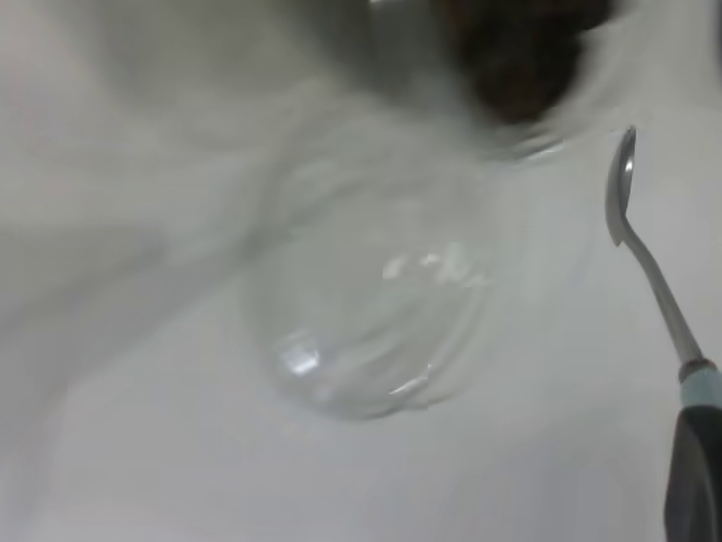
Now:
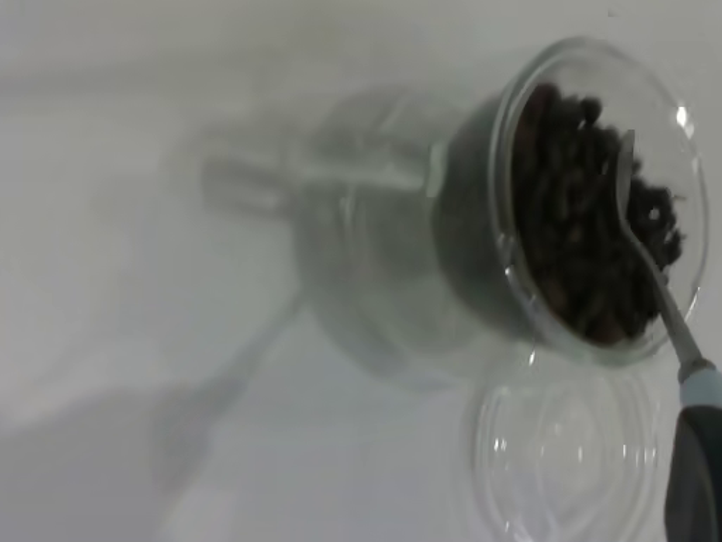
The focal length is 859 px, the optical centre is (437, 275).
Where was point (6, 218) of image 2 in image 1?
out of view
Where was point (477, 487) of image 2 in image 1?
[252, 293]
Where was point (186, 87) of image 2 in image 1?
out of view
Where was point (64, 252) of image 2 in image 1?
out of view
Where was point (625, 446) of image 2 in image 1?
[450, 268]
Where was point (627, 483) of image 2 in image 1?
[442, 311]
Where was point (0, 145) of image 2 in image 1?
out of view
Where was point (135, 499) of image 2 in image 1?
out of view
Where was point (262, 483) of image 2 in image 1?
out of view
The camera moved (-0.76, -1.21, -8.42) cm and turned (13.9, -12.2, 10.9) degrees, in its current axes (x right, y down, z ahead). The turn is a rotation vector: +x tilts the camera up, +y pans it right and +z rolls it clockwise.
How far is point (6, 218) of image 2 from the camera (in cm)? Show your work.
Match in image 1: out of view, so can't triangulate
Depth by eye ~ 22.0 cm
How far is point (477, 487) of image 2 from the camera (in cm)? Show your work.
Match in image 1: (252, 293)
Lens distortion: small
Corrected for the turn = (252, 293) rotated by (-13.9, 12.2, -10.9) degrees = (461, 522)
Parallax in y = 522 - 487 = 35 px
Pixels from centre = 522 - 275 = 247 px
Depth = (focal length * move down - pixels from centre * move ahead) / parallax = (859 * (-1.21) - 247 * (-8.42)) / 35 = (-1039.39 - (-2079.74)) / 35 = 1040.35 / 35 = 29.7 cm
